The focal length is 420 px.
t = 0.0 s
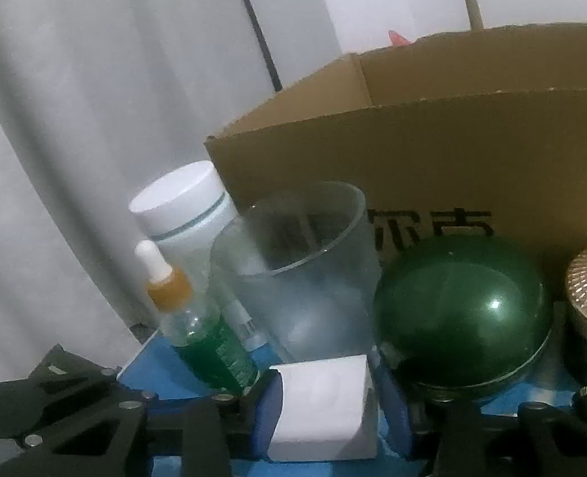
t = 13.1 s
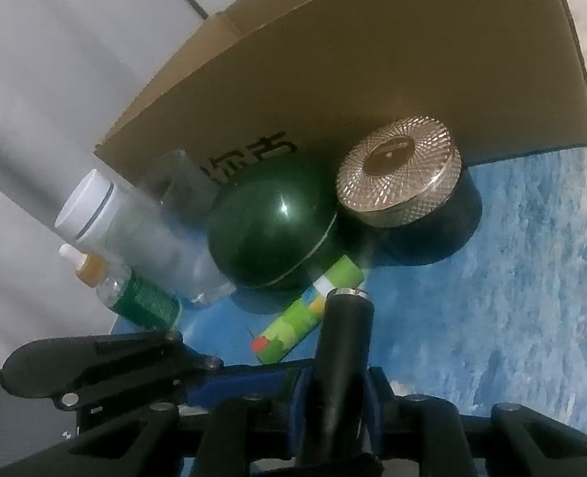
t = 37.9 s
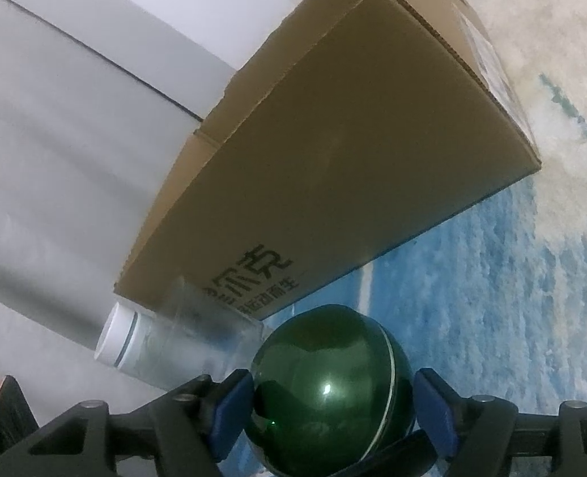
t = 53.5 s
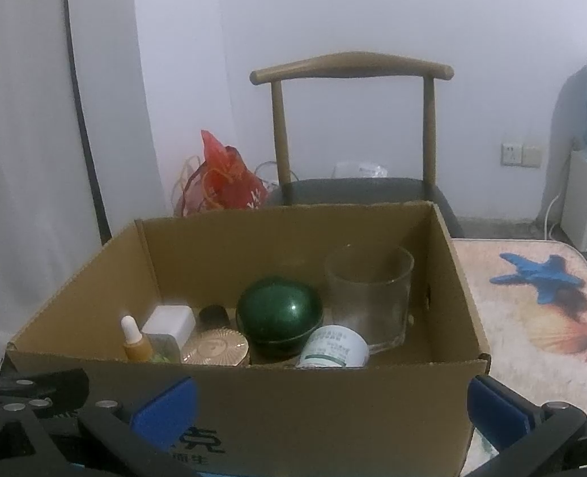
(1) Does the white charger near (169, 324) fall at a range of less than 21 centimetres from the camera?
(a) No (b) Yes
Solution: (a) No
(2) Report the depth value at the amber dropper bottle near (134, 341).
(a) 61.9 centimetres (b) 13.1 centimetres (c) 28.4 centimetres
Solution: (c) 28.4 centimetres
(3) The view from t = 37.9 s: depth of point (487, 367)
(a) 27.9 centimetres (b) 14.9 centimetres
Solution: (b) 14.9 centimetres
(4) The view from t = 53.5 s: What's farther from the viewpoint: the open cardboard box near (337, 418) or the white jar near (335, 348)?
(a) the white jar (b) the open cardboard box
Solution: (a) the white jar
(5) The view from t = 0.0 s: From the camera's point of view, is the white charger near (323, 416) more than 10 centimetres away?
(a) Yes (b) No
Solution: (a) Yes
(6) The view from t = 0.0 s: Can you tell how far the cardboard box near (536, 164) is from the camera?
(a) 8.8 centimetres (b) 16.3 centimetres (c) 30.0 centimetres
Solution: (b) 16.3 centimetres
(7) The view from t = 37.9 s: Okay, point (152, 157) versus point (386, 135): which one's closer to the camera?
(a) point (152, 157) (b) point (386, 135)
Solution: (b) point (386, 135)
